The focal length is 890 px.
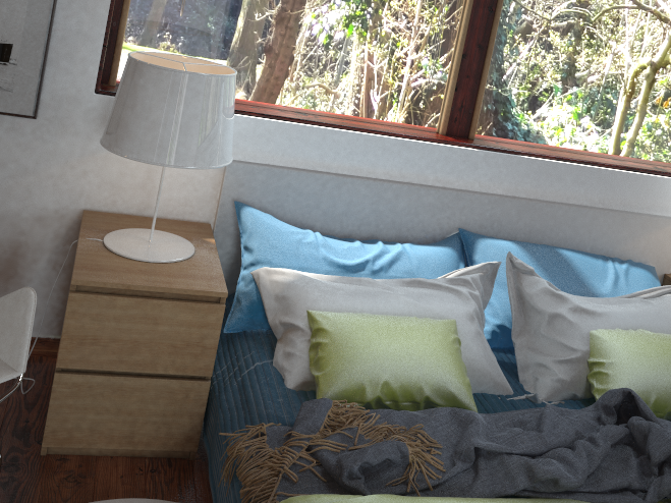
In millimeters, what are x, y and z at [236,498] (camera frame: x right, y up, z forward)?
(-229, -565, 2314)

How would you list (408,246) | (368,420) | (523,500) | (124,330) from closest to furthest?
1. (523,500)
2. (368,420)
3. (124,330)
4. (408,246)

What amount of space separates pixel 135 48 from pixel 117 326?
3.36 ft

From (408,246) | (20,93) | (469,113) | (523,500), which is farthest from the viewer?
(469,113)

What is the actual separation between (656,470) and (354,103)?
165 centimetres

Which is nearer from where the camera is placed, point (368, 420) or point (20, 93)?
point (368, 420)

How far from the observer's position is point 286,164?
10.6ft

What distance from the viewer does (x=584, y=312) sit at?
9.83ft

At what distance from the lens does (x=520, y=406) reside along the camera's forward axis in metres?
2.83

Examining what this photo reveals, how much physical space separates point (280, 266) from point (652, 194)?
5.30 ft

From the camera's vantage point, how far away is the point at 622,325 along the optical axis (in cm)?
301

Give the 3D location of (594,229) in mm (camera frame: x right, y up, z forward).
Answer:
(1026, 81, 3551)

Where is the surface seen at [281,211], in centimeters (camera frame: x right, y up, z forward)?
(-19, 14, 324)

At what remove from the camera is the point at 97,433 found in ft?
8.89

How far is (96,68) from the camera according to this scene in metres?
2.96

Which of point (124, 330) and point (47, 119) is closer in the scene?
point (124, 330)

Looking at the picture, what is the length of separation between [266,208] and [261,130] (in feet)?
0.90

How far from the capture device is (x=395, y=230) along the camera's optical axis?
336 centimetres

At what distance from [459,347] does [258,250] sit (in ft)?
2.38

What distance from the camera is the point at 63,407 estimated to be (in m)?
2.66

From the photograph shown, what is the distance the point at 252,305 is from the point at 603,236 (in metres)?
1.49

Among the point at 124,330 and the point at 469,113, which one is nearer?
the point at 124,330

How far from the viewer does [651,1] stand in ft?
11.4
